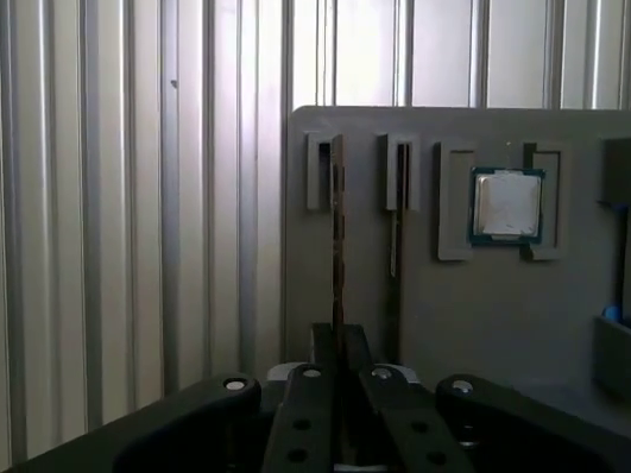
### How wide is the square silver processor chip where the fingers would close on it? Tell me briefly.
The true width of the square silver processor chip is 32 millimetres.

